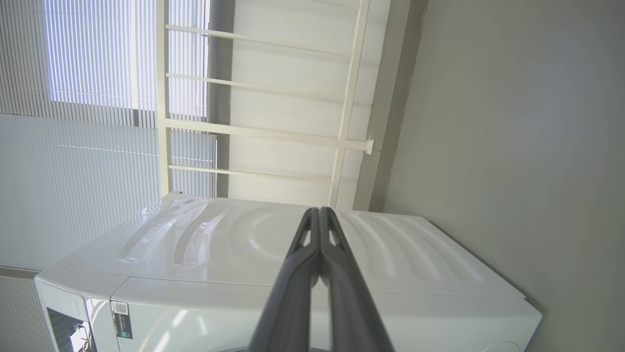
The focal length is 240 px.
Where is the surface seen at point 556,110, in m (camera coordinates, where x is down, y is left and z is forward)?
(-0.122, -0.461, 0.436)

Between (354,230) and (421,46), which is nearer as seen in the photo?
(354,230)

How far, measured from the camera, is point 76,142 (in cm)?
115.3

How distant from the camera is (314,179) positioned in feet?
3.761

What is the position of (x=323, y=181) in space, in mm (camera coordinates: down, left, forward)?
(25, -59, 1140)

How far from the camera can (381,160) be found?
3.631 ft

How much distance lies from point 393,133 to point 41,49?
63.70 inches

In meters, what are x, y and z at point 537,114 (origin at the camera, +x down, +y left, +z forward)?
(-0.124, -0.458, 0.476)

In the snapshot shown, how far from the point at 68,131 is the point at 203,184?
0.723 metres

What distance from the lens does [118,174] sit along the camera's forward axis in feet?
3.944

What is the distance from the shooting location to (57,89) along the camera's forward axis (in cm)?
106.4

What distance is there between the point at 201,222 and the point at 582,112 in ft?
2.459

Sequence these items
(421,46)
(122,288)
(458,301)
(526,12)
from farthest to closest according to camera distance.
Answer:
(421,46), (526,12), (458,301), (122,288)

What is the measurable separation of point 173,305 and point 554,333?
601 mm

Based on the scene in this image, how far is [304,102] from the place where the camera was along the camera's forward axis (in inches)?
41.66

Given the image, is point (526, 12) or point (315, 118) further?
point (315, 118)

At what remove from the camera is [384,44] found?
1034 mm

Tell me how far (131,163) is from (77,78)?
0.434 m

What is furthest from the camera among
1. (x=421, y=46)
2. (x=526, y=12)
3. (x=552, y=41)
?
(x=421, y=46)

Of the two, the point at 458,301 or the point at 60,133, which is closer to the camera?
the point at 458,301

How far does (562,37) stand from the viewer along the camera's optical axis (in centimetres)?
42.7

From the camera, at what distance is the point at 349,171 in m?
1.173

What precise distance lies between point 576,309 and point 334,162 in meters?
0.867
